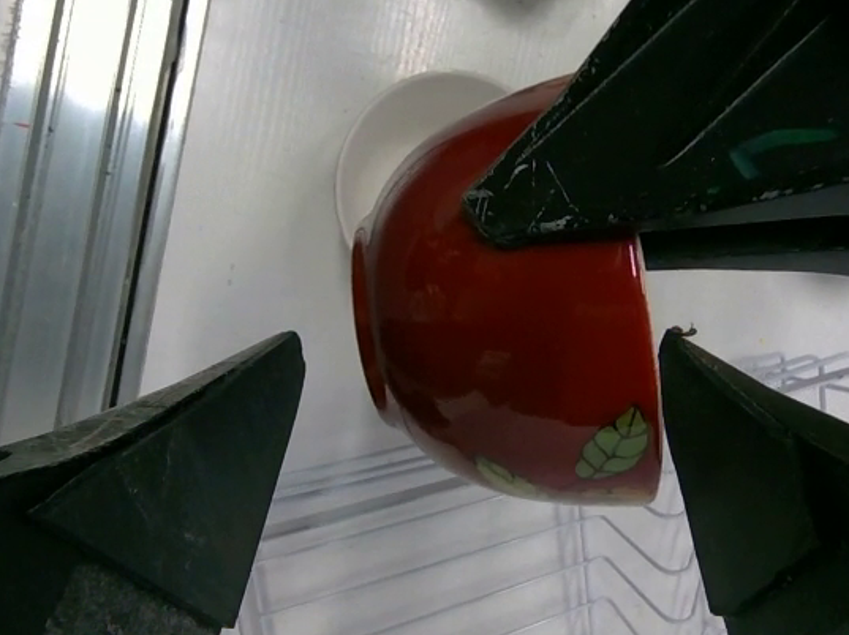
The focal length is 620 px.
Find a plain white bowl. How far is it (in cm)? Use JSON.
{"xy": [421, 105], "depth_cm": 31.5}
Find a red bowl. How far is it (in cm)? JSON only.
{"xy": [509, 360], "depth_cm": 12.2}
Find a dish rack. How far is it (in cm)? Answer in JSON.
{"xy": [386, 555], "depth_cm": 36.7}
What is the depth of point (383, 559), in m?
0.366
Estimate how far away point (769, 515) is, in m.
0.087
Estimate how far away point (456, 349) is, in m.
0.126
